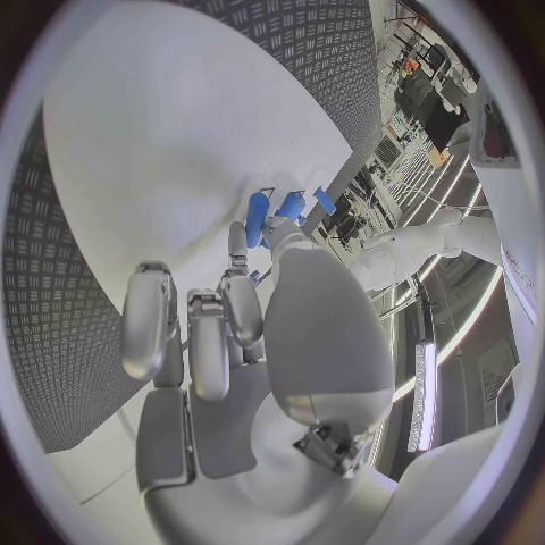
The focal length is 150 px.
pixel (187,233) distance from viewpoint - 99 mm.
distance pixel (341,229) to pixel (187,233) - 1896 mm.
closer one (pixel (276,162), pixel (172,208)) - Pixel (172,208).
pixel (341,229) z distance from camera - 1696 mm.
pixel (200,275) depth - 160 mm.
